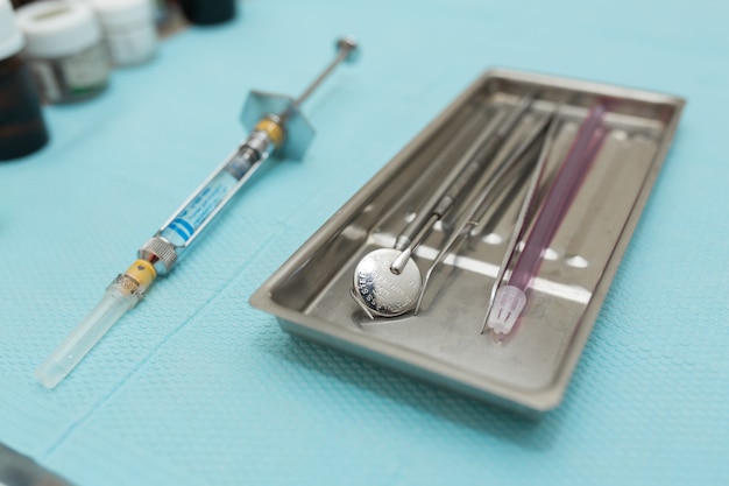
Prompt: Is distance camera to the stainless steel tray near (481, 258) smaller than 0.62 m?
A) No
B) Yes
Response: B)

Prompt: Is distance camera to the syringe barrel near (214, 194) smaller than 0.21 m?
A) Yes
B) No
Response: B)

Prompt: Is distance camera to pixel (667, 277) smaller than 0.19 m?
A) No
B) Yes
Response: A)

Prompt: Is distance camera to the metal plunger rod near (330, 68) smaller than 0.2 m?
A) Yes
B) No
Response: B)

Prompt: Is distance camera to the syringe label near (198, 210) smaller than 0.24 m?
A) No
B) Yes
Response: A)

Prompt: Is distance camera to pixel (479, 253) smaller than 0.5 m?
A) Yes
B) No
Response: A)

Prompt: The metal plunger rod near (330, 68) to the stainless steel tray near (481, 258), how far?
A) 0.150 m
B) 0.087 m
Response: A)

